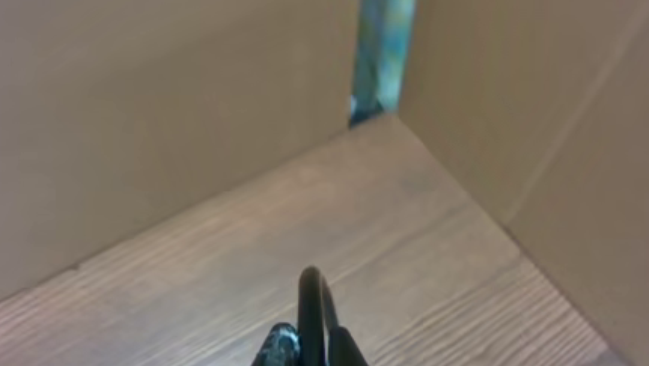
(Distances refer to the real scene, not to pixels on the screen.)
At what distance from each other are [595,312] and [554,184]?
0.146 metres

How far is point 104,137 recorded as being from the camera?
17.53 inches

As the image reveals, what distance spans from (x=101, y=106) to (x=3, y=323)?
0.923 ft

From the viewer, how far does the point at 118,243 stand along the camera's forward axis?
1.856 ft

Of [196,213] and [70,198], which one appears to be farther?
[196,213]

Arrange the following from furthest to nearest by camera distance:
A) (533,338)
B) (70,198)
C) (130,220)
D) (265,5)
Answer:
(130,220) > (533,338) > (70,198) > (265,5)

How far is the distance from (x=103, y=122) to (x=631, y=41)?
0.427m

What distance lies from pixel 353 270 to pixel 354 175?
0.128m

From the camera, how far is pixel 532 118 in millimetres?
458

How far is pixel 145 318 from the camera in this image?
20.54 inches

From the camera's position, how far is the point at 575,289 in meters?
0.515

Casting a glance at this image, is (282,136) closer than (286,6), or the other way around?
(286,6)

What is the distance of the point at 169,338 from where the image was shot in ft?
1.672

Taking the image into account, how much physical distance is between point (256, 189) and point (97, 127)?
220 millimetres

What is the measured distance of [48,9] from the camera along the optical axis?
1.106 feet

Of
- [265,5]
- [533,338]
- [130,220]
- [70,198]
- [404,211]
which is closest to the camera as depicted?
[265,5]

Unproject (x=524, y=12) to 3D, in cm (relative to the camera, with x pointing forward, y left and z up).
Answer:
(41.0, -17.0, 14.5)

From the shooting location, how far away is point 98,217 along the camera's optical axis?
0.516 metres

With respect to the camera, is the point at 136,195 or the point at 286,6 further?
the point at 136,195

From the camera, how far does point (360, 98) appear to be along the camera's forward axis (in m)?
0.646

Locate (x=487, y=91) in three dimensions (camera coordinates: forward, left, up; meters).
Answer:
(0.496, -0.166, 0.094)

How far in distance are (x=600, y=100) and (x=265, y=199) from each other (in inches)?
14.65

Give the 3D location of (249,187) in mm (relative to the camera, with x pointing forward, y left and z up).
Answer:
(611, 94, -5)
